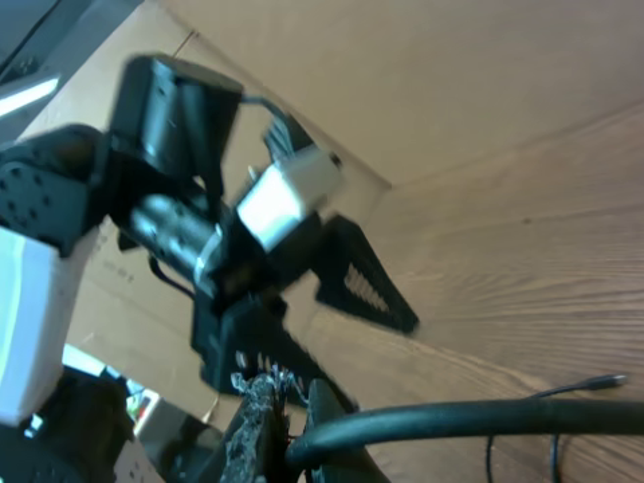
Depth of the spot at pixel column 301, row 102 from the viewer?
100.8 centimeters
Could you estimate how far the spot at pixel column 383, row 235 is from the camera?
106.1 centimeters
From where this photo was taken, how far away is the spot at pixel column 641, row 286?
42.8 centimeters
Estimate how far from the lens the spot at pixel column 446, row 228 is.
81.4 centimeters
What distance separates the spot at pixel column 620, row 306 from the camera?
43.5 centimeters
